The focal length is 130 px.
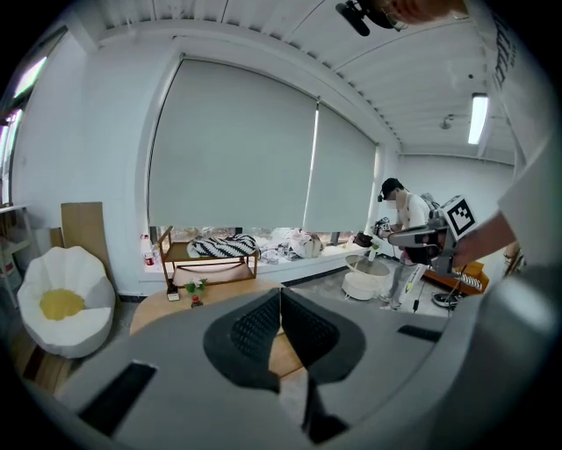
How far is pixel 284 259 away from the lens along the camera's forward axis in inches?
62.55

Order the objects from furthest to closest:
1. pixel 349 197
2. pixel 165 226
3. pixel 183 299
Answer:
1. pixel 349 197
2. pixel 165 226
3. pixel 183 299

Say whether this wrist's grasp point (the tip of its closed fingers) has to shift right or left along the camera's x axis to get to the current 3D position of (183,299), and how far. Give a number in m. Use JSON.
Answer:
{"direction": "left", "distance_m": 0.621}

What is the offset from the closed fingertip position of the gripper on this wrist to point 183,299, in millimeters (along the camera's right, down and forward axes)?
(-625, 408, 553)

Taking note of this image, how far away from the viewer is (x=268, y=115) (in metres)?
1.20

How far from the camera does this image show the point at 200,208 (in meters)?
1.16

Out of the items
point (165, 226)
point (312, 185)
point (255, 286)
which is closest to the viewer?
point (255, 286)

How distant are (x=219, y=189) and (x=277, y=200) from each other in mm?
642

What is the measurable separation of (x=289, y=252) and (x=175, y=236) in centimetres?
138.1

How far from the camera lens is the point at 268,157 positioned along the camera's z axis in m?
1.33

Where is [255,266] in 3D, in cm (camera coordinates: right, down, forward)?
(-20.5, 33.1, 104.5)

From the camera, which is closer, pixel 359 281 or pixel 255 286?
pixel 255 286

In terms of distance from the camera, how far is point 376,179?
2388 millimetres

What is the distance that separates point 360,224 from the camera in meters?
2.48

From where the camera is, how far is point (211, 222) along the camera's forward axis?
1.23 meters

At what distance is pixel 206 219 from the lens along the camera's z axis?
1.20 meters

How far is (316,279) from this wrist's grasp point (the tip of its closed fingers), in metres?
2.03

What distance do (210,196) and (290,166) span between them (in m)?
0.94

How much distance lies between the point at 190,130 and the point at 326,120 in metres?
1.70

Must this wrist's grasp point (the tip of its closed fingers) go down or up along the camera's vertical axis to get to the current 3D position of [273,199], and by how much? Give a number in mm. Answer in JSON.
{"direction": "up", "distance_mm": 359}

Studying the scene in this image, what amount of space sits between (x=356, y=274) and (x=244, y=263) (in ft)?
5.22

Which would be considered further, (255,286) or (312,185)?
(312,185)

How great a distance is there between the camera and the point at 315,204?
1.78 metres

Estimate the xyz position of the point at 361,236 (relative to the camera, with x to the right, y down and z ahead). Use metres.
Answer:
(1.585, 0.214, 2.399)

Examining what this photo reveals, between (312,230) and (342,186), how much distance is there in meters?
0.89

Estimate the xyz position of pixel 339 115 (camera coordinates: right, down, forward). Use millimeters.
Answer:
(906, -1725, 1624)

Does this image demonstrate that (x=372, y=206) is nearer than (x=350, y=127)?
No
